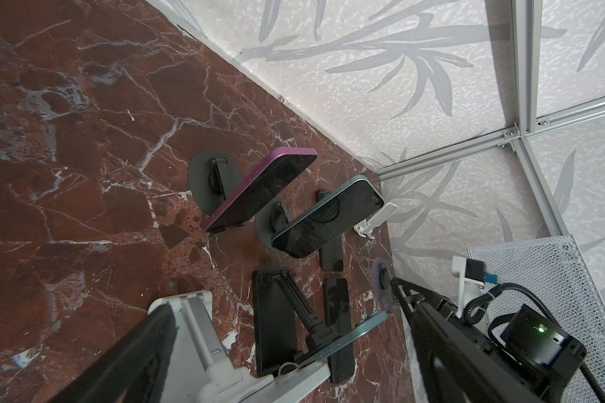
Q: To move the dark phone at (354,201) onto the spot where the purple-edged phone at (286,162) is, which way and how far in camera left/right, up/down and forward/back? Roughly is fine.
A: Left 82 mm / up 43 mm / back 72 mm.
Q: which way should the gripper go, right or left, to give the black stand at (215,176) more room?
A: Right.
